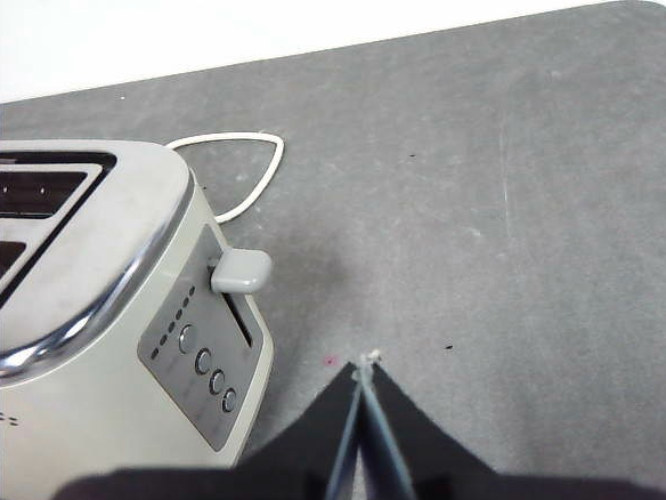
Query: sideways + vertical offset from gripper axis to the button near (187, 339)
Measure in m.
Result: In the gripper's frame, pointing the fingers straight at the button near (187, 339) calls for a shift of 0.091 metres to the left and 0.052 metres down.
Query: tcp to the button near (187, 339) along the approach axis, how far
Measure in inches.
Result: 4.4 inches in the pointing direction.
